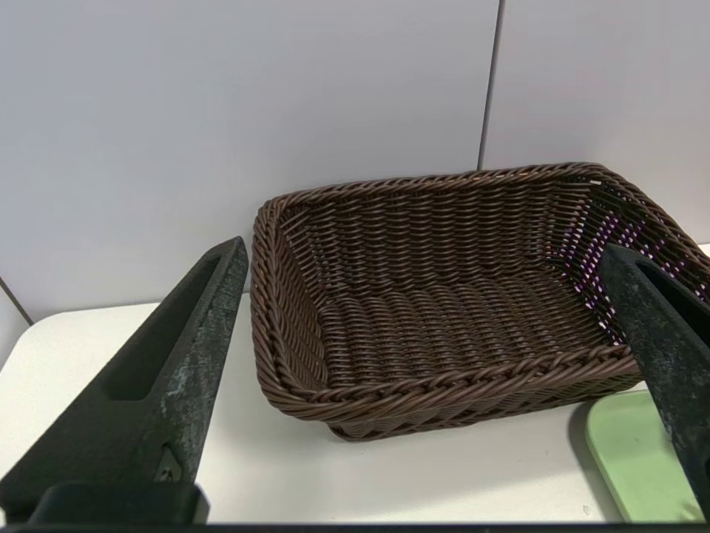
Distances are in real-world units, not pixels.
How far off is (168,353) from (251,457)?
272mm

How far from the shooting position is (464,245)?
1.353ft

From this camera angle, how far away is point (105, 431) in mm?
68

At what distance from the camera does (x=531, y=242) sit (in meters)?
0.422

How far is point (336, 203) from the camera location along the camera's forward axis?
14.80 inches

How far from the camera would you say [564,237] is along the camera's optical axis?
0.416 m

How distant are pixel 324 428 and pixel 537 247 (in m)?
0.245

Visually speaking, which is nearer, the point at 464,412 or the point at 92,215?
the point at 464,412

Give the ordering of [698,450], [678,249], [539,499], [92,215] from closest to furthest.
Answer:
[698,450]
[539,499]
[678,249]
[92,215]

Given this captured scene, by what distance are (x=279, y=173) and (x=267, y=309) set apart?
12.5 centimetres

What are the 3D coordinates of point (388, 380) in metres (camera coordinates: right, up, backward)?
(0.026, -0.085, -0.356)

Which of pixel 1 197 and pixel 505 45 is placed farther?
pixel 1 197

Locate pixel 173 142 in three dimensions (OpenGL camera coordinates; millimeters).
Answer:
(-130, 89, -350)

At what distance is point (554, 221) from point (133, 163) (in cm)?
34.4

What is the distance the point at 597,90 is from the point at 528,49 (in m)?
0.071

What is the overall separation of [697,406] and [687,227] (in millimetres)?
469

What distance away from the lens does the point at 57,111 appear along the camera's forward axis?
32.8 centimetres

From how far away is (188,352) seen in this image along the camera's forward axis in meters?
0.083

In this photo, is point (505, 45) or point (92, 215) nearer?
point (505, 45)

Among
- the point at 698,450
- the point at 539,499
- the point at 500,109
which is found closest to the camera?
the point at 698,450

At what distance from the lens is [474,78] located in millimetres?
338

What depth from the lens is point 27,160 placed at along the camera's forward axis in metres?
0.349

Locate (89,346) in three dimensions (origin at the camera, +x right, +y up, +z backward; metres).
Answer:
(-0.220, -0.066, -0.409)
